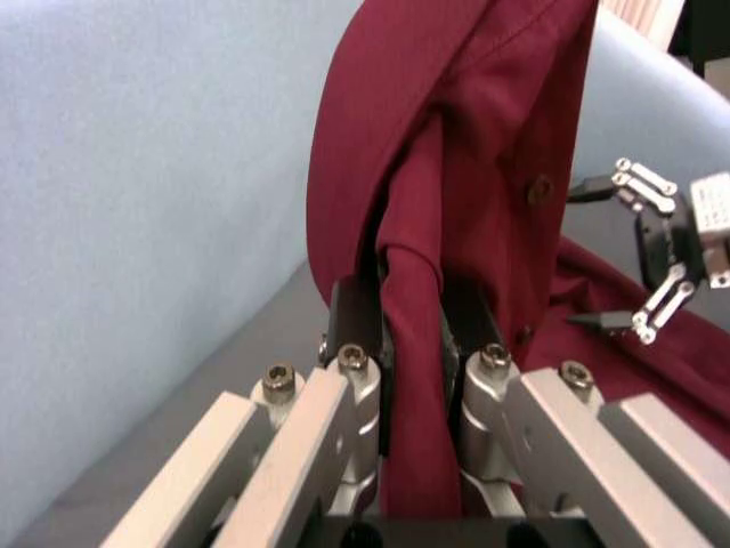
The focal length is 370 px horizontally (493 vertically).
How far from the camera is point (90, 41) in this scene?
1.078 feet

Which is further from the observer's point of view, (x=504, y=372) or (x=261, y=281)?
(x=261, y=281)

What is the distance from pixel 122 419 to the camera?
46.9cm

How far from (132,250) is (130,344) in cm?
9.2

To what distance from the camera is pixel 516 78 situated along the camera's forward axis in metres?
0.119

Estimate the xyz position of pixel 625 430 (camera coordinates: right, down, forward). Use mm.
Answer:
(54, 24, 75)

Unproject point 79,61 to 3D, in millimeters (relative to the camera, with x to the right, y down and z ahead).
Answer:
(-251, -143, 326)

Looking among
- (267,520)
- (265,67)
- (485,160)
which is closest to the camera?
(267,520)

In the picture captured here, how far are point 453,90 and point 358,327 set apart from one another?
0.209 feet

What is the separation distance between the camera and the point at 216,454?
0.070m

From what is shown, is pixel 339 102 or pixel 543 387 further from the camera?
pixel 339 102

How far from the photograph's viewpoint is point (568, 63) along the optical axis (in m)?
0.127

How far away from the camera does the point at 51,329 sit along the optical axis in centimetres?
37.0

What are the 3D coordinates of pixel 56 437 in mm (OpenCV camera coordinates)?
(-338, 135, 407)

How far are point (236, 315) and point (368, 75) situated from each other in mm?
490

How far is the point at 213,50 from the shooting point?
42.1cm

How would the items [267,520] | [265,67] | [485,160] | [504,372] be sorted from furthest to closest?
[265,67] > [485,160] > [504,372] > [267,520]

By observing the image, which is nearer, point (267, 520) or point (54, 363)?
point (267, 520)

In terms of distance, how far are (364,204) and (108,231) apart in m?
0.378

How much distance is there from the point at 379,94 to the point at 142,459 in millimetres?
487

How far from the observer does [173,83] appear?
0.397 m

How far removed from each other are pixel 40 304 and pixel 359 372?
1.339ft

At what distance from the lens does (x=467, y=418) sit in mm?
96
